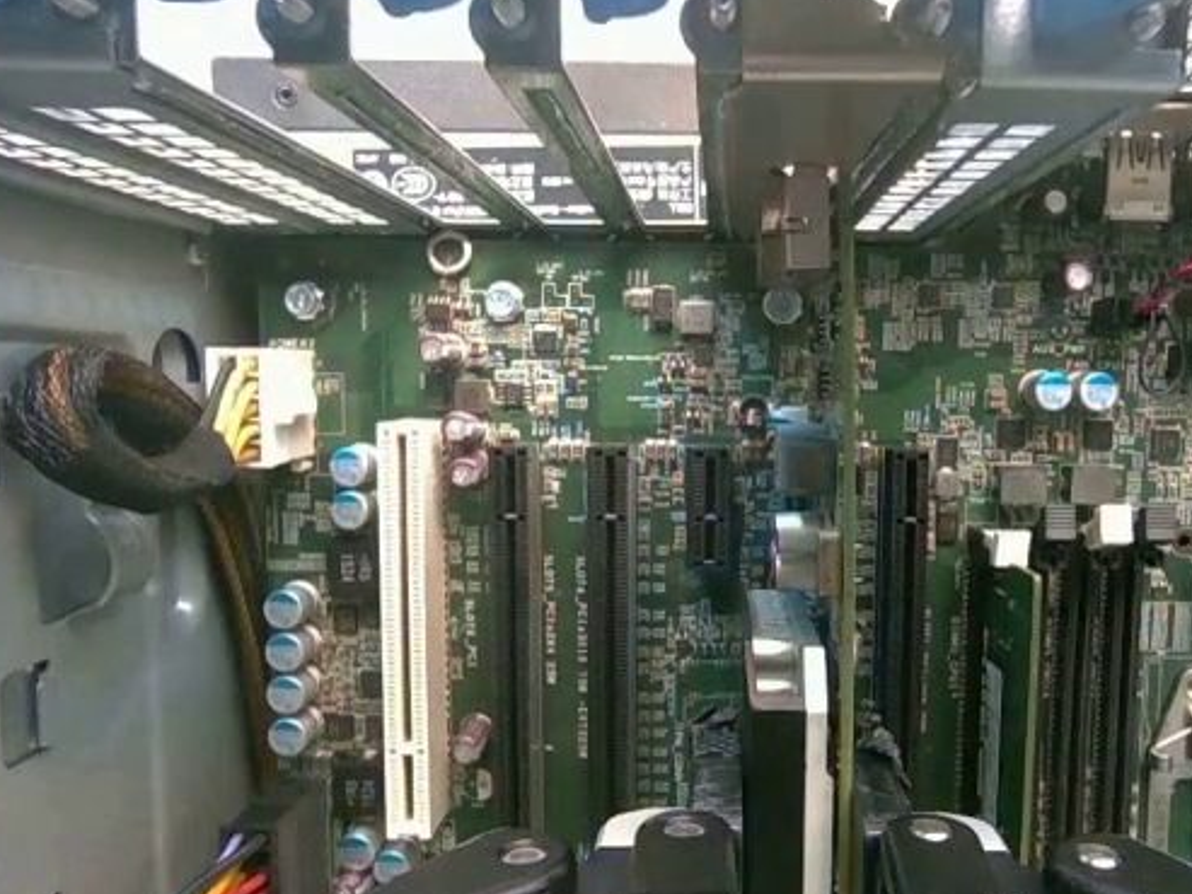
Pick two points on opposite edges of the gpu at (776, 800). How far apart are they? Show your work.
Real size: about 1.2 cm
Edges: (743, 800), (832, 800)
Size in pixels = 832 - 743 = 89 px
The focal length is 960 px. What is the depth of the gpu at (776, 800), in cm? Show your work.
Depth = focal length * real size / size in pixels = 960 * 1.2 / 89 = 12.9 cm
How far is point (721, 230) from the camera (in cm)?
19.2
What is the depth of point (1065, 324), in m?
0.202
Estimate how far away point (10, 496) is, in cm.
14.1
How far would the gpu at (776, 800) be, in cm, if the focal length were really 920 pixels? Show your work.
Depth = focal length * real size / size in pixels = 920 * 1.2 / 89 = 12.4 cm
